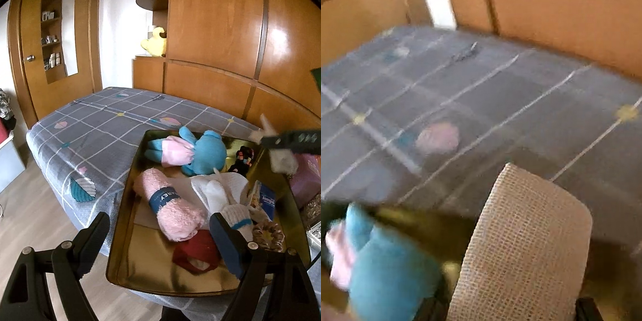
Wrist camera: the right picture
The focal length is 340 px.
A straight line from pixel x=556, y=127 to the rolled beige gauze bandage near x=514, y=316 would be 0.289 meters long.
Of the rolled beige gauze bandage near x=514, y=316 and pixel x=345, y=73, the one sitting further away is pixel x=345, y=73.
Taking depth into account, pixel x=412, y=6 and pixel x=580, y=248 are 1.947 meters apart.
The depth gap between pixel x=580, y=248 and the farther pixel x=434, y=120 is 0.317 meters.
